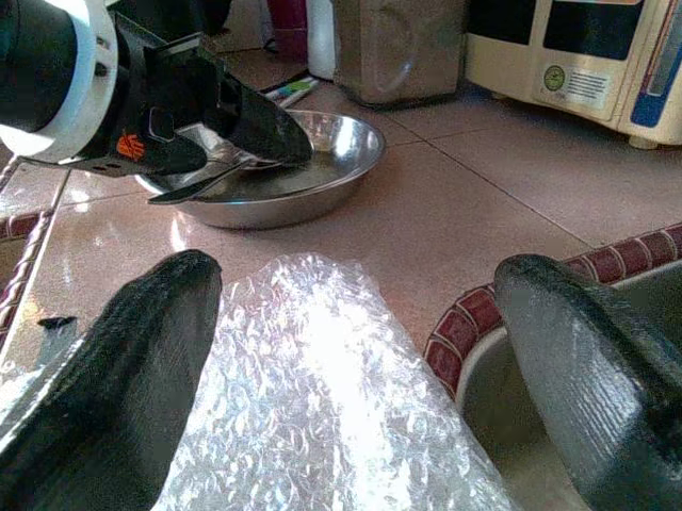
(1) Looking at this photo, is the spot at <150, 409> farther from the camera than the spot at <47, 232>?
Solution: no
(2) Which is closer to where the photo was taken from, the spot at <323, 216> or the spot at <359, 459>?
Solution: the spot at <359, 459>
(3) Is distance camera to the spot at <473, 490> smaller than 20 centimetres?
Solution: yes
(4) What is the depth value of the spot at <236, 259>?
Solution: approx. 23.8 centimetres
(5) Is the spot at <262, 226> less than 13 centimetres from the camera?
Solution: no
